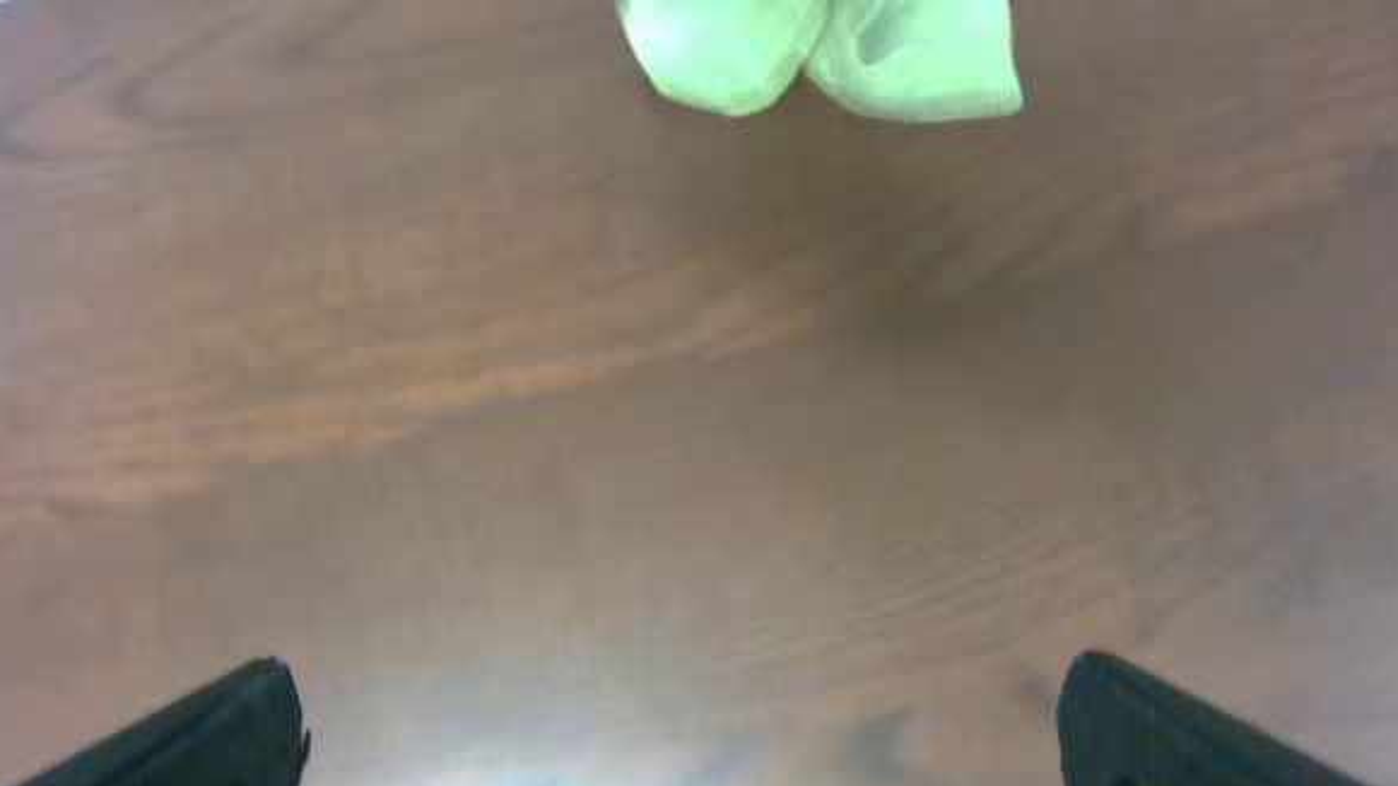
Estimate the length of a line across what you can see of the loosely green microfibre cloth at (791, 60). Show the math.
Physical size ≈ 19.1 cm
Edges: (639, 60), (1011, 60)
Apparent size = 1011 − 639 = 372 px
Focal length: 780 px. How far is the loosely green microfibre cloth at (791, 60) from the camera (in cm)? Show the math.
Depth = focal length × physical size ÷ apparent size = 780 × 19.1 ÷ 372 = 40.0 cm
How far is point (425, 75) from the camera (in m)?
0.439
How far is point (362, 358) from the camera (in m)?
0.402
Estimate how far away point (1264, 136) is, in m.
0.381
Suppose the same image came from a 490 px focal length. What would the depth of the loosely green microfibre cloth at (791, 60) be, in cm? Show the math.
Depth = focal length × physical size ÷ apparent size = 490 × 19.1 ÷ 372 = 25.2 cm
